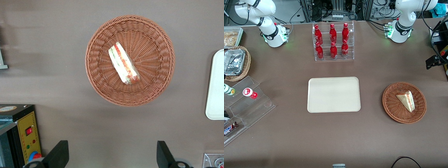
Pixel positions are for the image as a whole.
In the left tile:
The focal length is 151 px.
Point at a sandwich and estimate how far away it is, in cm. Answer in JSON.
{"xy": [123, 63], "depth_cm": 44.8}
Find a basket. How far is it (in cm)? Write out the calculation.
Location: (97, 81)
Opposite edges: (129, 15), (129, 106)
Span in pixels = 106 - 15 = 91 px
Actual span ≈ 28.9 cm
Distance = focal length * actual span / span in pixels = 151 * 28.9 / 91 = 48.0 cm
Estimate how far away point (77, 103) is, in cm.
58.9
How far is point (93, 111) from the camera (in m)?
0.60
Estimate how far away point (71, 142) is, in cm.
63.5
